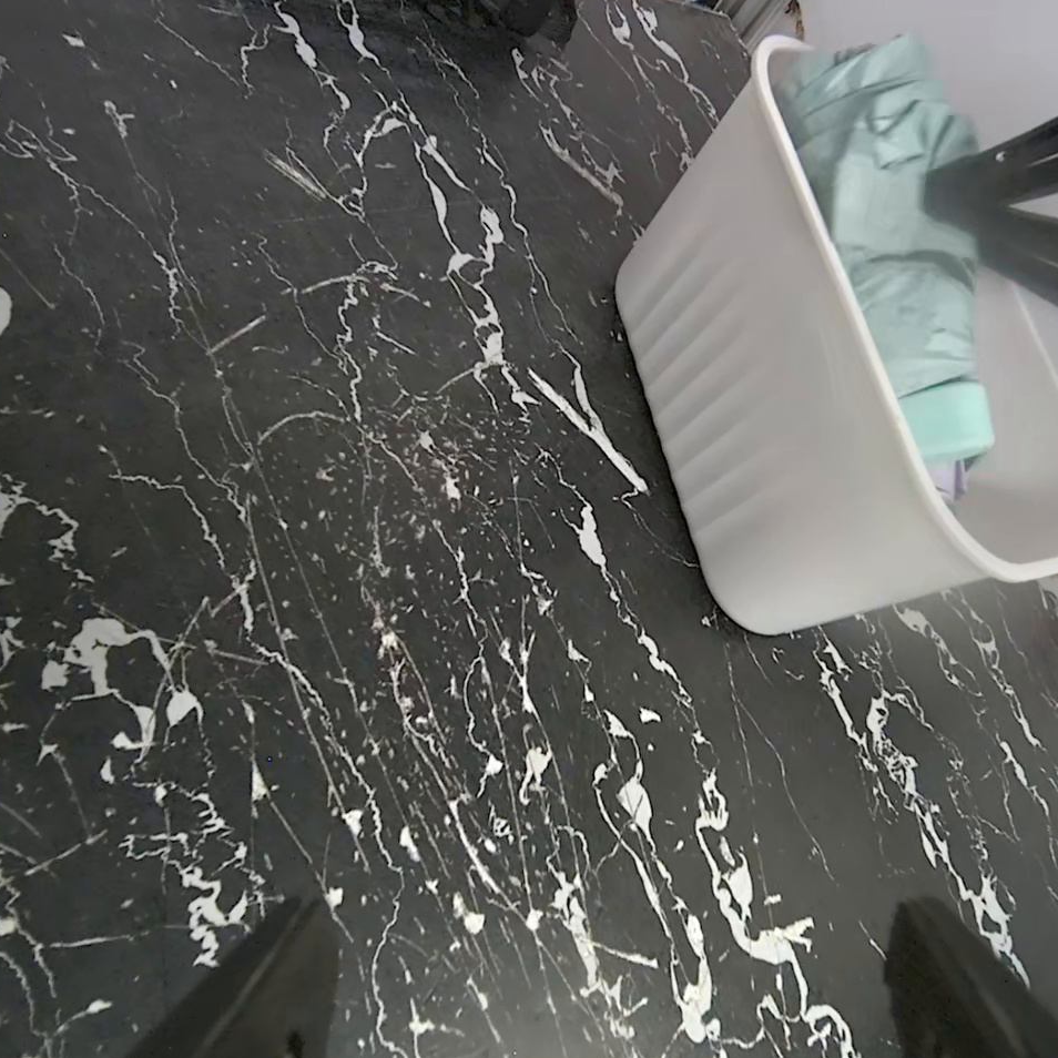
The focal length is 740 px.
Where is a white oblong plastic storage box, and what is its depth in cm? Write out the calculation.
Pixel: (830, 535)
Opposite edges: (753, 67), (924, 593)
Apparent span = √((924 - 753)² + (593 - 67)²) = 553 px
Real span ≈ 21.0 cm
Depth = focal length · real span / apparent span = 740 · 21.0 / 553 = 28.1 cm
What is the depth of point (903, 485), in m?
0.264
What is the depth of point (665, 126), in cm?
50.4
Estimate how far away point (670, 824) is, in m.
0.310
